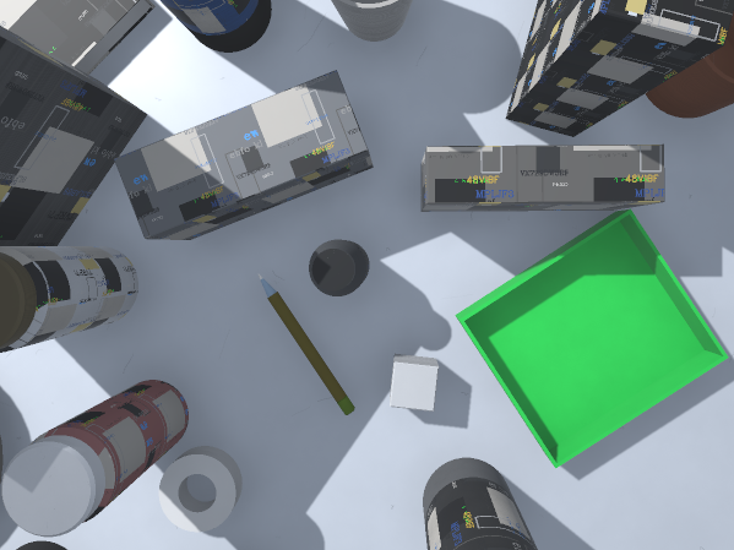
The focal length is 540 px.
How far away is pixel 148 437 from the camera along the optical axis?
40.9cm

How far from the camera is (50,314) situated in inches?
14.31

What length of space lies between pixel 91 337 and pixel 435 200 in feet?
1.08

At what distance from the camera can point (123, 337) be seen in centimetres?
48.9

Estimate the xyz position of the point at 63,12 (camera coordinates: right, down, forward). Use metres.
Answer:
(-0.255, -0.221, 0.454)

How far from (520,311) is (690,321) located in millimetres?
140

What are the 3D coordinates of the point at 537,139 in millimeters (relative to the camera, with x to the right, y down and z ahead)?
(148, -118, 460)

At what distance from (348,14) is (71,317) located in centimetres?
29.6

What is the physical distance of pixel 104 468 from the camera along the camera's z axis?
1.171 ft

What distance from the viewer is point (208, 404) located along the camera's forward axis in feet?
1.60

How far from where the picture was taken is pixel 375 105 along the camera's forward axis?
1.530ft

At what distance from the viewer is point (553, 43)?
13.15 inches

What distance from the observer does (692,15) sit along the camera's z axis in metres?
0.24

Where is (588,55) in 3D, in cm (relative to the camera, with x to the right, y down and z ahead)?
(12.4, -12.3, 29.3)

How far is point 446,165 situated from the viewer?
376 mm
